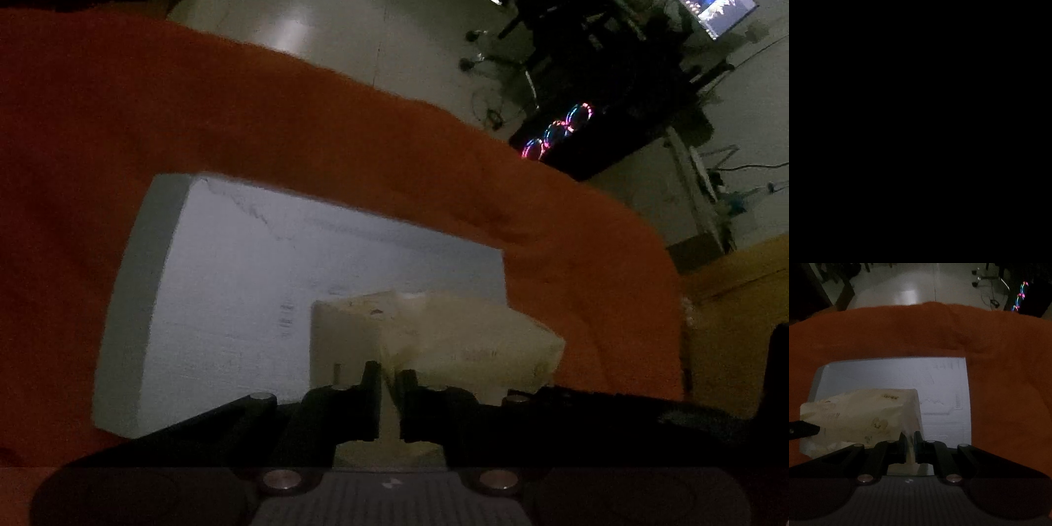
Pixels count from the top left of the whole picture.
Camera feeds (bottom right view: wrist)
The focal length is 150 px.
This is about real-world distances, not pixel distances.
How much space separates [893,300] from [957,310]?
3.316 feet

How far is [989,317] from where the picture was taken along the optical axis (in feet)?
1.176

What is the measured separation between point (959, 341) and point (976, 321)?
95 millimetres

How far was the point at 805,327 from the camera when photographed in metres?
0.400

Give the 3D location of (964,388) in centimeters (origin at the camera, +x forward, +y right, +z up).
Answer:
(27.4, 8.2, 1.2)

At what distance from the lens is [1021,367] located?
308mm

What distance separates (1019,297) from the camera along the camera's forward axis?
727 mm

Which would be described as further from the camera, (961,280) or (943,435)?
(961,280)

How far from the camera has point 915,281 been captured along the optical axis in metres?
1.227

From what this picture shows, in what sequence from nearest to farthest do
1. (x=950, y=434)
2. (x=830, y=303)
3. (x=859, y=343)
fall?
(x=950, y=434)
(x=859, y=343)
(x=830, y=303)

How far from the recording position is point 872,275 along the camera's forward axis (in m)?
1.416

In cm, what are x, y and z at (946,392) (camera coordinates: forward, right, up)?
(27.4, 4.7, 0.4)

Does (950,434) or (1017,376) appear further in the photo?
(1017,376)

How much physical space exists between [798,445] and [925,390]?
33.0 centimetres

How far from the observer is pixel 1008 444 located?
0.829 feet

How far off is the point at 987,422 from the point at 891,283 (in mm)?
1614

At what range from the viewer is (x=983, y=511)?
1.44 inches
